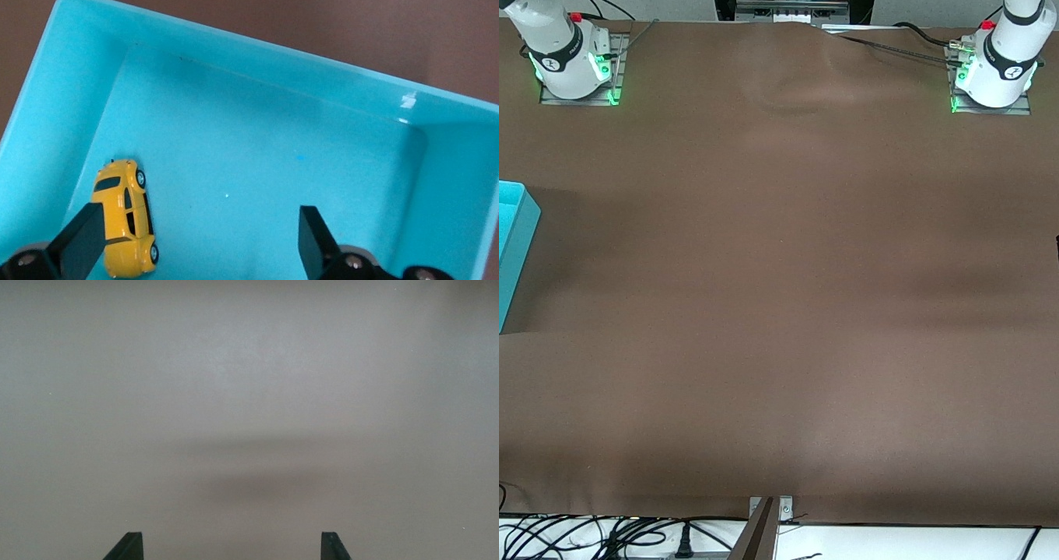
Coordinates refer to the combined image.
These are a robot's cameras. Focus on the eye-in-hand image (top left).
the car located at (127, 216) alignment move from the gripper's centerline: Left 7.5 cm, down 6.5 cm.
